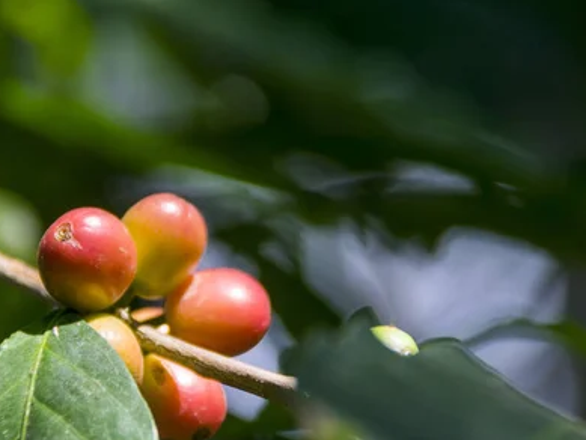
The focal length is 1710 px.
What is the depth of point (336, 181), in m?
0.412
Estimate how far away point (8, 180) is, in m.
0.393
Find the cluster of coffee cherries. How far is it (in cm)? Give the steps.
Position in the image: (167, 278)
Opposite edges: (86, 208), (225, 413)
Size in pixels = √((225 − 86)² + (413 − 208)²) = 248 px
Actual size ≈ 3.3 cm
Depth = focal length × actual size / size in pixels = 1710 × 3.3 / 248 = 22.8 cm
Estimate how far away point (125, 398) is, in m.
0.208
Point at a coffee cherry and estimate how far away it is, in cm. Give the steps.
Position in the image: (219, 311)
Opposite edges: (164, 306), (270, 314)
Size in pixels = √((270 − 164)² + (314 − 306)²) = 106 px
Actual size ≈ 1.4 cm
Depth = focal length × actual size / size in pixels = 1710 × 1.4 / 106 = 22.6 cm
